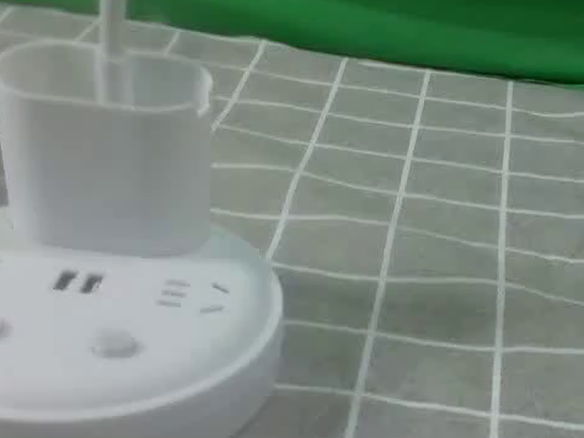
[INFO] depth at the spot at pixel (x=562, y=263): 18.8 inches
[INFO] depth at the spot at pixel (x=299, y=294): 17.5 inches
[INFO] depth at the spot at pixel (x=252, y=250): 16.3 inches
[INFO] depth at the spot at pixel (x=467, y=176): 21.4 inches
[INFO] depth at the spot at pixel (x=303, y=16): 26.7 inches
